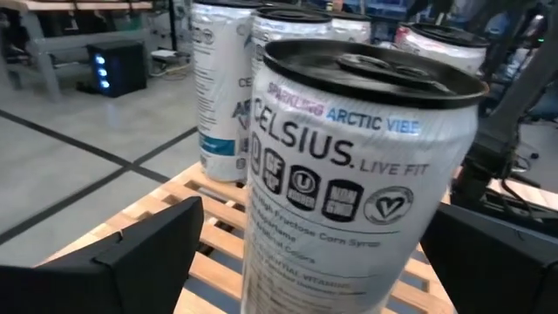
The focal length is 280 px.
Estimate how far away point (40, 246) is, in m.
1.285
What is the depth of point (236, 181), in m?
0.276
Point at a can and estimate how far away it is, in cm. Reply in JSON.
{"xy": [354, 174], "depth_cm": 5.5}
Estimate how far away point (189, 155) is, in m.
2.018
